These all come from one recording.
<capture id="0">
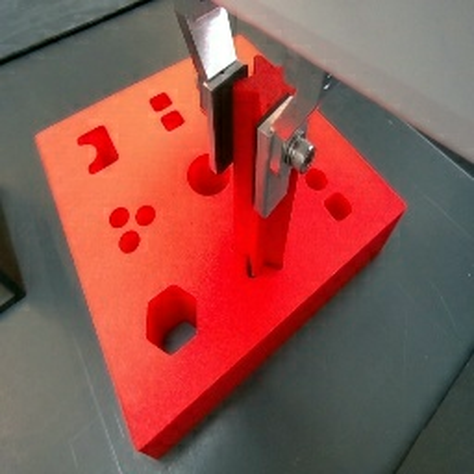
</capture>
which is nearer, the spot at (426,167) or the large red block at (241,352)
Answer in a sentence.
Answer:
Of the large red block at (241,352) and the spot at (426,167), the one nearer the lens is the large red block at (241,352).
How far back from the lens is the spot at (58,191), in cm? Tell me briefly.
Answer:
The spot at (58,191) is at a depth of 22.6 cm.
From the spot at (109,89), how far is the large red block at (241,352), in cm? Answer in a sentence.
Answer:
The actual distance between the spot at (109,89) and the large red block at (241,352) is close to 31.3 cm.
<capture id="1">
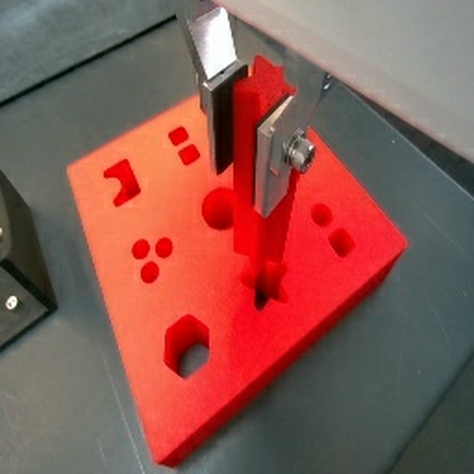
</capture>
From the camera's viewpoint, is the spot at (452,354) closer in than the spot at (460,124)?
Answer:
No
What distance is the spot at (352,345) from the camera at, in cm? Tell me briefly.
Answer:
The spot at (352,345) sits 24.9 cm from the camera.
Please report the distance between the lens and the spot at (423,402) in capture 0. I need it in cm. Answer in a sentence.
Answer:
The distance from the camera to the spot at (423,402) in capture 0 is 20.6 cm.
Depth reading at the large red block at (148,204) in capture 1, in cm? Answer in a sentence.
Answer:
The z-distance from the camera to the large red block at (148,204) in capture 1 is 25.9 cm.
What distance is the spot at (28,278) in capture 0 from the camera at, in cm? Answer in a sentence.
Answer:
Along the camera's viewing axis, the spot at (28,278) in capture 0 is 25.0 cm out.
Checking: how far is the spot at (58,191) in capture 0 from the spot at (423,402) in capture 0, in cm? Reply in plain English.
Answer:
Straight-line distance, the spot at (58,191) in capture 0 to the spot at (423,402) in capture 0: 29.9 cm.
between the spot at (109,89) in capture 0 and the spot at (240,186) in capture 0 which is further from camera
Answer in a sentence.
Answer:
Comparing the spot at (109,89) in capture 0 with the spot at (240,186) in capture 0, the object at greater depth is the spot at (109,89) in capture 0.
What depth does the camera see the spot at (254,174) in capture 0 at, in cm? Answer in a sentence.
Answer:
The range from the camera to the spot at (254,174) in capture 0 is 14.4 cm.
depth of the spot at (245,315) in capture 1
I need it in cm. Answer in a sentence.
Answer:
Seen from the camera, the spot at (245,315) in capture 1 lies at a depth of 21.3 cm.
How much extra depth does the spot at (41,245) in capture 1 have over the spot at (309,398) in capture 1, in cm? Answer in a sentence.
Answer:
With the spot at (309,398) in capture 1 set to zero depth, the spot at (41,245) in capture 1 sits at 7.4 cm.
